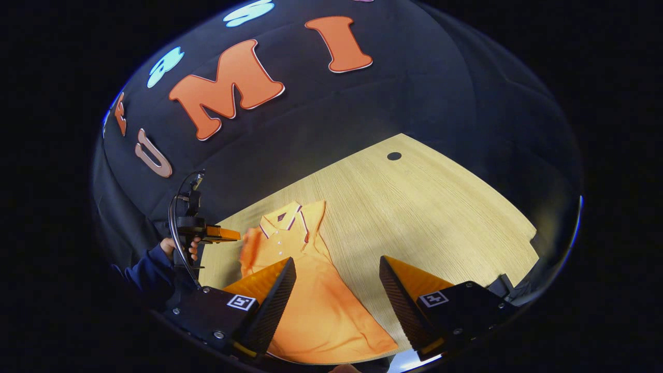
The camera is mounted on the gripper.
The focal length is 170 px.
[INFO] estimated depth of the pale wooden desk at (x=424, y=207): 36 cm
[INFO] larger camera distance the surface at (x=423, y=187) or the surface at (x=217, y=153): the surface at (x=217, y=153)
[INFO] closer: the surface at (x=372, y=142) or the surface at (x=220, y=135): the surface at (x=220, y=135)
